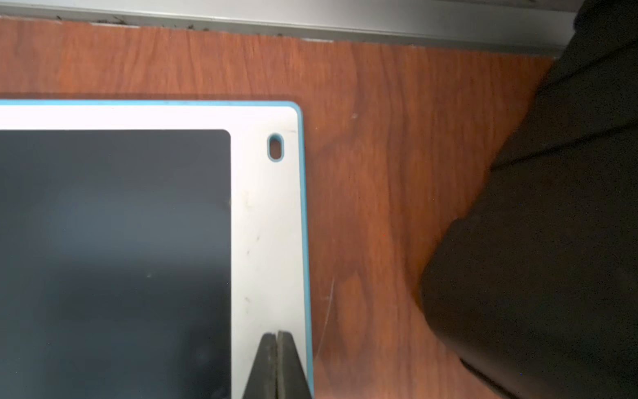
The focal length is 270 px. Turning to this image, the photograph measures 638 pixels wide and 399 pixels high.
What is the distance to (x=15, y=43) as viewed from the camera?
0.093 meters

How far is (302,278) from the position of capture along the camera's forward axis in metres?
0.104

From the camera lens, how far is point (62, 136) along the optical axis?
0.302 ft

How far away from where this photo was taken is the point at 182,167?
0.100m

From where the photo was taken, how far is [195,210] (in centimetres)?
9.9

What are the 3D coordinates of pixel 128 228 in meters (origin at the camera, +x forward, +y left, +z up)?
(0.093, 0.071, -0.010)

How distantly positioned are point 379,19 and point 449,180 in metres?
0.078

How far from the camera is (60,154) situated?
0.299 ft

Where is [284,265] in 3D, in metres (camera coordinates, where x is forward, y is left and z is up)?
(0.104, 0.014, -0.023)

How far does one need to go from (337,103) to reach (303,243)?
0.057m

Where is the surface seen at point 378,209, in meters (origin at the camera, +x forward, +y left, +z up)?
(0.116, -0.023, -0.004)

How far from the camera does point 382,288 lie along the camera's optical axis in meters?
0.113

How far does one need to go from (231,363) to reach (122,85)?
10.8cm

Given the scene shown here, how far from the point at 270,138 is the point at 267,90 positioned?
0.020 metres

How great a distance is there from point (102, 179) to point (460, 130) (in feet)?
0.485

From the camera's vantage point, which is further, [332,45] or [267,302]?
[332,45]

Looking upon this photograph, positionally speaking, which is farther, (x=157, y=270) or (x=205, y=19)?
(x=205, y=19)

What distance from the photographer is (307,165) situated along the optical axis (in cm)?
11.3

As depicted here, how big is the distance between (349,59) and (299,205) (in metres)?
0.064

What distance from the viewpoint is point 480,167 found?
12.8 centimetres
